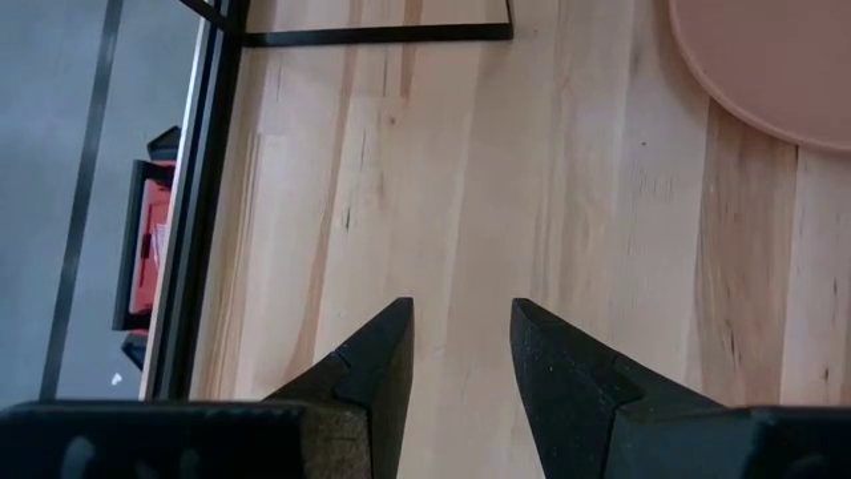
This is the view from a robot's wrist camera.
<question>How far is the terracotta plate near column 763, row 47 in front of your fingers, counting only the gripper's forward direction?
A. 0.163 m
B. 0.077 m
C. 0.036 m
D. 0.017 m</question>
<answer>A</answer>
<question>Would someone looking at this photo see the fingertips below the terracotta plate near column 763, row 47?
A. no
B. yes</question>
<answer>B</answer>
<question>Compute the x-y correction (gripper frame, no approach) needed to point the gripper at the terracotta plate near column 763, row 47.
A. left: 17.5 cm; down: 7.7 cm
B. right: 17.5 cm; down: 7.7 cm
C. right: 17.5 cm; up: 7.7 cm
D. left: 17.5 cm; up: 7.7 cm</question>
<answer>C</answer>
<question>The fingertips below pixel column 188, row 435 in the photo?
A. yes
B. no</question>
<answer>B</answer>
